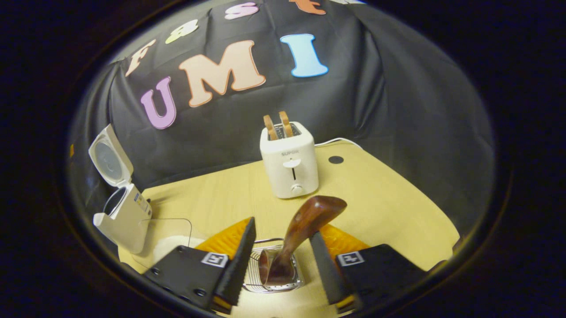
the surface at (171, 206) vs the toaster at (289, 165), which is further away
surface at (171, 206)
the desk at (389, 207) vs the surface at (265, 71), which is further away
surface at (265, 71)
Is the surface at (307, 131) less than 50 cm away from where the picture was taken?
yes
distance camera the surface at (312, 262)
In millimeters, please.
193
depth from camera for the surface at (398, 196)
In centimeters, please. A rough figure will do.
27
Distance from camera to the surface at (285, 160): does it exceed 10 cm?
yes
